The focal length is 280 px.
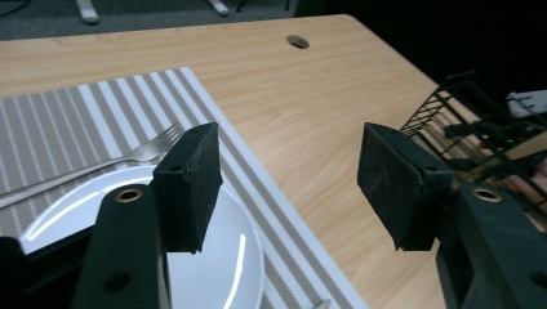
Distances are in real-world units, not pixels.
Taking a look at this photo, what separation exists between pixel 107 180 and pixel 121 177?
0.013m

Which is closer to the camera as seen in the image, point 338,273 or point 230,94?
point 338,273

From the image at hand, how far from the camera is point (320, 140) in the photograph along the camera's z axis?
0.409 meters

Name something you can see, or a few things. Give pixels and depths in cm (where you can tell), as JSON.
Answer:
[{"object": "plate", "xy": [219, 256], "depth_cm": 26.7}, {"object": "basket", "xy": [465, 110]}]

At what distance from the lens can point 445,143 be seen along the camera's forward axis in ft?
1.630

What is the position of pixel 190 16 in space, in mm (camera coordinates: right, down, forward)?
(-526, -876, 1755)

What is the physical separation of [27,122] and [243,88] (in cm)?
26.7

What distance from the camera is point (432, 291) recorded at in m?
0.310

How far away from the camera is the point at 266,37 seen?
1.801 feet

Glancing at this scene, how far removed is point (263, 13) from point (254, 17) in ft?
0.363

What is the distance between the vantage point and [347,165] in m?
0.394

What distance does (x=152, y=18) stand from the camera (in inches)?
64.69

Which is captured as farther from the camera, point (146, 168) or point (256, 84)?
point (256, 84)

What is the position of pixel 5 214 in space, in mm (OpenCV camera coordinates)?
(-238, 53, 247)

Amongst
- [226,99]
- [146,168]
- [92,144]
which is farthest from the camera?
[226,99]

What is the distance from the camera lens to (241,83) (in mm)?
444

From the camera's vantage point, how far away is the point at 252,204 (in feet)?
1.039

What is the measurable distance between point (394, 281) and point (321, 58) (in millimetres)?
417
